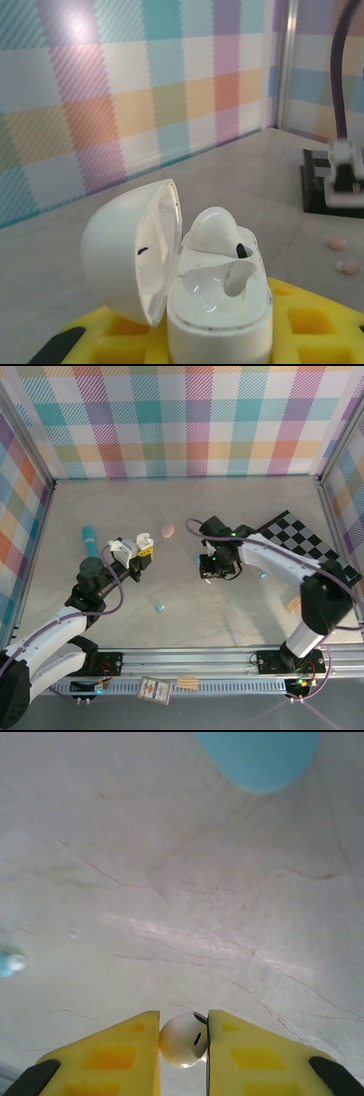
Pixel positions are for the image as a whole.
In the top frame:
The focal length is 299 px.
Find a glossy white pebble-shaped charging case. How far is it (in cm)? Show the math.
Position in the image: (219, 303)
Edges: (104, 205), (271, 347)
Apparent size = sqrt((271 - 104)^2 + (347 - 205)^2) = 219 px
True size: about 4.3 cm
Distance = focal length * true size / apparent size = 299 * 4.3 / 219 = 5.9 cm
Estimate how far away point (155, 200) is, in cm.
6.8
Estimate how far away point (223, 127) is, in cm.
79.4
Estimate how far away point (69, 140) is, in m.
0.532
